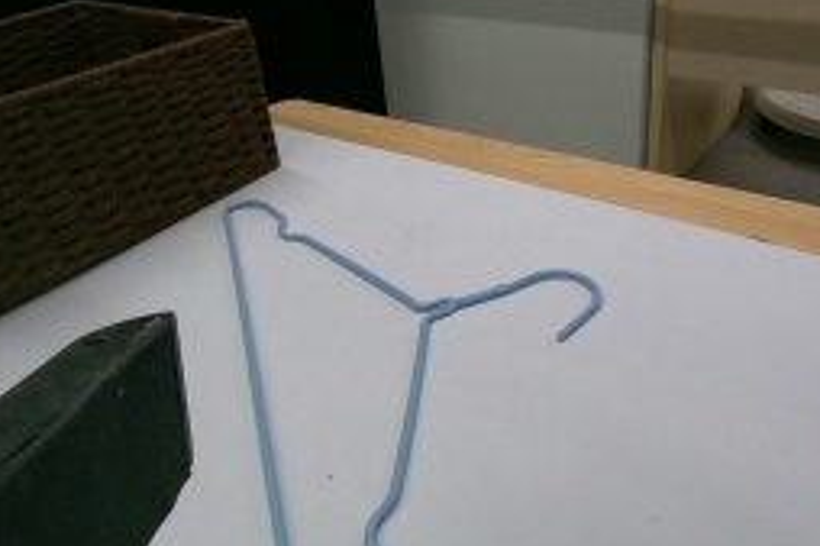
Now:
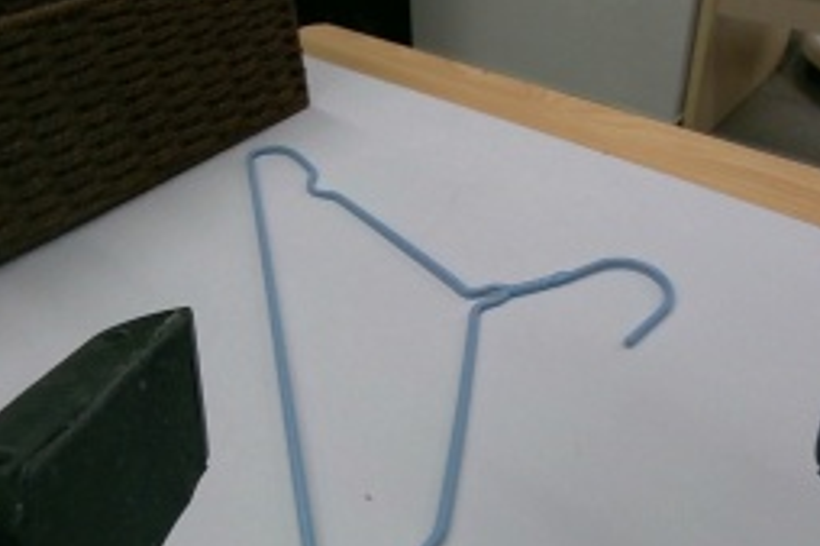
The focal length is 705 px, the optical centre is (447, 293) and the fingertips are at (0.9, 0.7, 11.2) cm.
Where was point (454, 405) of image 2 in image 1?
[407, 398]
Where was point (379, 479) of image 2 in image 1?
[339, 462]
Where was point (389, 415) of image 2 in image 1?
[349, 410]
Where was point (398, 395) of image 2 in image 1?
[357, 394]
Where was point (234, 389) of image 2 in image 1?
[211, 400]
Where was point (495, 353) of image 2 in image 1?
[443, 354]
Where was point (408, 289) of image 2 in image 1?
[367, 308]
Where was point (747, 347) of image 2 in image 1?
[666, 334]
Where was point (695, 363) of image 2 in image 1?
[619, 350]
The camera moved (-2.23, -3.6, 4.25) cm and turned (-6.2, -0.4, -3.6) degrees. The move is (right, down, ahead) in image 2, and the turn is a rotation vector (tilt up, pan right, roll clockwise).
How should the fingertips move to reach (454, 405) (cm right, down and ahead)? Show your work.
In image 1: (407, 398)
Lens distortion: small
With the camera's turn undone = (407, 398) rotated by (6.2, 0.4, 3.6) degrees = (408, 318)
Shift in y = 318 − 405 = -87 px
Pixels from centre = 318 − 293 = 25 px
Depth = (focal length × move down − pixels from centre × move ahead) ÷ shift = (705 × (-3.6) − 25 × 4.25) ÷ (-87) = (-2538 − 106.25) ÷ (-87) = -2644.25 ÷ (-87) = 30.4 cm
Right of the camera = (x − centre x) × depth ÷ focal length = (454 − 447) × 30.4 ÷ 705 = 0.3 cm
Down from the camera = (y − centre y) × depth ÷ focal length = (405 − 293) × 30.4 ÷ 705 = 4.8 cm
Offset = (right, down, depth) − fingertips = (0.3, 4.8, 30.4) − (0.9, 0.7, 11.2) = (-0.6, 4.1, 19.2) cm
Between the fingers? no
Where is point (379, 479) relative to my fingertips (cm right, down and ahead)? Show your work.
In image 1: (339, 462)
Lens distortion: small
With the camera's turn undone = (339, 462) rotated by (6.2, 0.4, 3.6) degrees = (338, 376)
Shift in y = 376 − 479 = -103 px
Pixels from centre = 376 − 293 = 83 px
Depth = (focal length × move down − pixels from centre × move ahead) ÷ shift = (705 × (-3.6) − 83 × 4.25) ÷ (-103) = (-2538 − 352.75) ÷ (-103) = -2890.75 ÷ (-103) = 28.1 cm
Right of the camera = (x − centre x) × depth ÷ focal length = (379 − 447) × 28.1 ÷ 705 = -2.7 cm
Down from the camera = (y − centre y) × depth ÷ focal length = (479 − 293) × 28.1 ÷ 705 = 7.4 cm
Offset = (right, down, depth) − fingertips = (-2.7, 7.4, 28.1) − (0.9, 0.7, 11.2) = (-3.6, 6.7, 16.9) cm
Between the fingers? no
